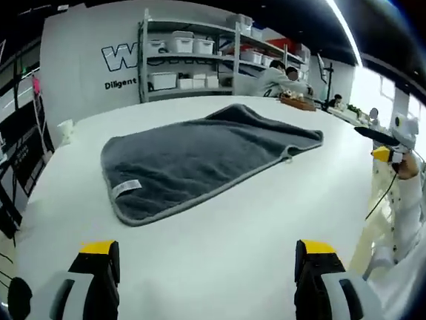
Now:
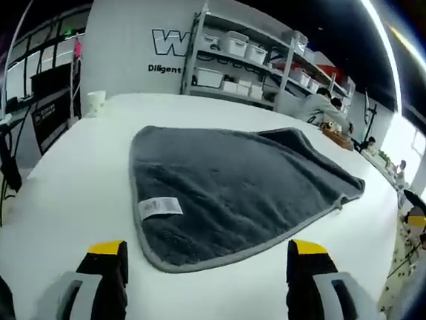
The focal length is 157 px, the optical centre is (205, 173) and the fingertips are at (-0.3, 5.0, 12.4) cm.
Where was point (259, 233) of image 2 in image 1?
[201, 187]
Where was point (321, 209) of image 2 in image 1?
[267, 161]
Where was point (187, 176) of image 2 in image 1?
[144, 164]
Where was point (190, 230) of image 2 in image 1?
[148, 196]
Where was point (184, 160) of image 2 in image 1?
[142, 154]
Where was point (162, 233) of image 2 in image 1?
[128, 201]
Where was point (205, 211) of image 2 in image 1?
[158, 182]
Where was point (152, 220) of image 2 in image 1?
[122, 196]
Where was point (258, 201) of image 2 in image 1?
[201, 166]
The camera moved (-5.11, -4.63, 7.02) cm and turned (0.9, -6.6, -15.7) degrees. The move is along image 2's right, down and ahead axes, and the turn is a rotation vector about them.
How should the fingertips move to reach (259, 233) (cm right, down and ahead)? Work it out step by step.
Match in image 1: (201, 187)
Lens distortion: too large to triangulate
Depth by eye ≈ 17.7 cm
Right of the camera ≈ 6.8 cm
Down from the camera ≈ 7.4 cm
Offset = (right, down, depth) − fingertips = (6.8, 7.4, 17.7) − (-0.3, 5.0, 12.4) = (7.1, 2.4, 5.3) cm
Between the fingers? no
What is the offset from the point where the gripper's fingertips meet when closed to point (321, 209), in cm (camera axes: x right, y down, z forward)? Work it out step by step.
Match in image 1: (267, 161)
Lens distortion: too large to triangulate
Depth by eye ≈ 23.4 cm
Right of the camera ≈ 22.4 cm
Down from the camera ≈ 6.8 cm
Offset = (right, down, depth) − fingertips = (22.4, 6.8, 23.4) − (-0.3, 5.0, 12.4) = (22.7, 1.8, 11.0) cm
Between the fingers? no
